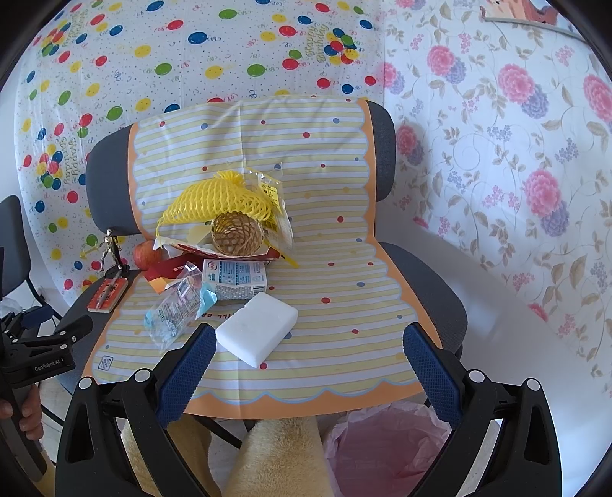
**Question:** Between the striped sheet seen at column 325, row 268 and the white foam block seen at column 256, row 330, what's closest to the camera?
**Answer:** The white foam block is closer.

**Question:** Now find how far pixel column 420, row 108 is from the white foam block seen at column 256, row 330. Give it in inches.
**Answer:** ~30.5 inches

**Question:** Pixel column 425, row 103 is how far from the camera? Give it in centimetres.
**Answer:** About 55.3 centimetres from the camera.

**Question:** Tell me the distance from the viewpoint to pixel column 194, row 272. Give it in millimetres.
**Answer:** Close to 343 millimetres.

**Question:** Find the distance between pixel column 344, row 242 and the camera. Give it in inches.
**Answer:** Somewhere near 21.9 inches.

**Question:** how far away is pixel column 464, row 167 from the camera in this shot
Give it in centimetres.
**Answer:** It's roughly 51.9 centimetres from the lens.

